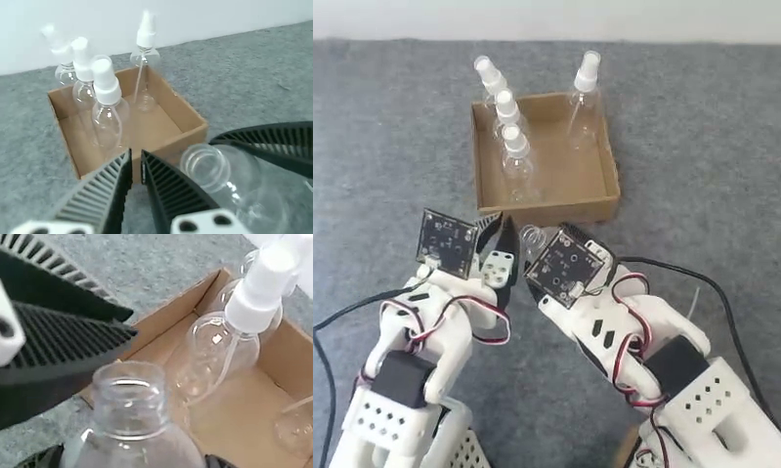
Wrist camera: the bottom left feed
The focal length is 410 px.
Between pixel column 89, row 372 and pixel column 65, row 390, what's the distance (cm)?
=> 1.0
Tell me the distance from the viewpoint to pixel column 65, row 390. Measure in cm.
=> 10.7
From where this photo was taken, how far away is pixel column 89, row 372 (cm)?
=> 11.4
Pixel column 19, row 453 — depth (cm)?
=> 26.6
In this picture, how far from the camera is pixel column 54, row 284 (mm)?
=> 136
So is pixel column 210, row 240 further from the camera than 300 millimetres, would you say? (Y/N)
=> Y
